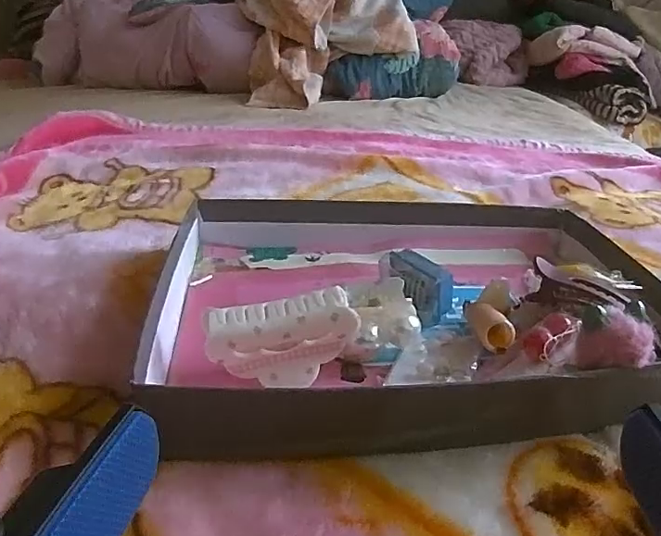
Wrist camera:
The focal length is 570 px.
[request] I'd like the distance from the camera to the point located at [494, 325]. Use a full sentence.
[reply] Relative to the camera, the point located at [494, 325] sits at a depth of 27.3 centimeters.
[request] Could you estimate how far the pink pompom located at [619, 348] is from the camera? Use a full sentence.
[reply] The z-distance from the camera to the pink pompom located at [619, 348] is 23.4 centimeters.
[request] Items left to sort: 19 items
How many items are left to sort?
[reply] 19 items
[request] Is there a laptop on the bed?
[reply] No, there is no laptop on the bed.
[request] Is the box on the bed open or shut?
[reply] The box is open.
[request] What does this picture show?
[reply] A shallow dark box of small craft-like items sits on a pink blanket with bear designs, with cloth and bedding piled behind it and blue gripper fingers at the lower edges.
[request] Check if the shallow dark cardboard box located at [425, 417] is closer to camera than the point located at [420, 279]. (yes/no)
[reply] yes
